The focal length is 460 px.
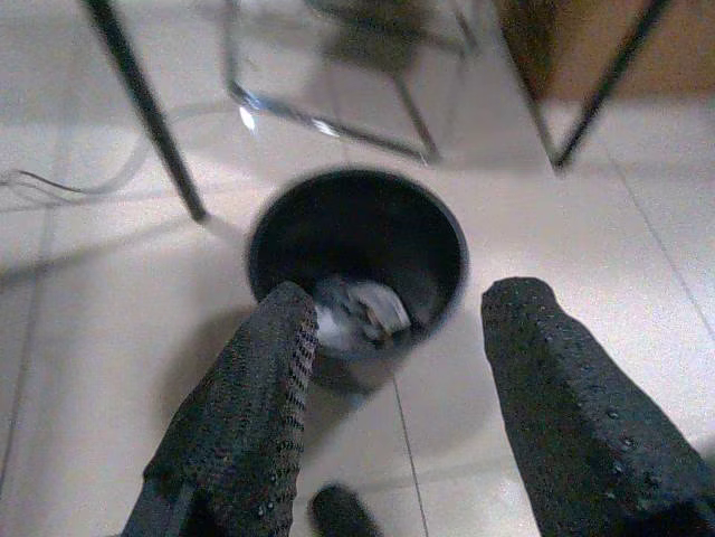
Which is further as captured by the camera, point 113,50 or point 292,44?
point 292,44

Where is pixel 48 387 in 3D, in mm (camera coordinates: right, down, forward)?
(-456, 171, 665)

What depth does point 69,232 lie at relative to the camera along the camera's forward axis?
77.3 centimetres

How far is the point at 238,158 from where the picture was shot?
852 mm

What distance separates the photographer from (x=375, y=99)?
36.61 inches

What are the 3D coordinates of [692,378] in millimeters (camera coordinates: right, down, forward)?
(520, 170, 713)

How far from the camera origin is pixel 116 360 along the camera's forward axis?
0.69 meters

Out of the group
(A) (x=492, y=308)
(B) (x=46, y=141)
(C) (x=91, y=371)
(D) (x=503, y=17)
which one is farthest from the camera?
(D) (x=503, y=17)

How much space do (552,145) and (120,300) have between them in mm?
831

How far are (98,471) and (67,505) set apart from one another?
51mm

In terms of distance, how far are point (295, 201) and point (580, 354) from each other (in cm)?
48.5

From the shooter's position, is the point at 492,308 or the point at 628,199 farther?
the point at 628,199

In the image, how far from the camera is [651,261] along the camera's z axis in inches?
31.58

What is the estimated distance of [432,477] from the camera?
0.64 m

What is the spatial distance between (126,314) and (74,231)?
19.2cm

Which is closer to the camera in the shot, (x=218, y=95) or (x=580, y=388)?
(x=580, y=388)

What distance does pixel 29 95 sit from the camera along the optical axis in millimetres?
886

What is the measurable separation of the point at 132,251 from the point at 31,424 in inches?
11.34

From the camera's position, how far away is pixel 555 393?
2.69 inches

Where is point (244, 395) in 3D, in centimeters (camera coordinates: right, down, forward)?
(-1.7, 1.8, 6.6)

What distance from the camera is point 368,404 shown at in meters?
0.67

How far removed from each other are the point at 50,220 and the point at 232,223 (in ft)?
1.02

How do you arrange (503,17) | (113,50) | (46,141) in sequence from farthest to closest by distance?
1. (503,17)
2. (46,141)
3. (113,50)
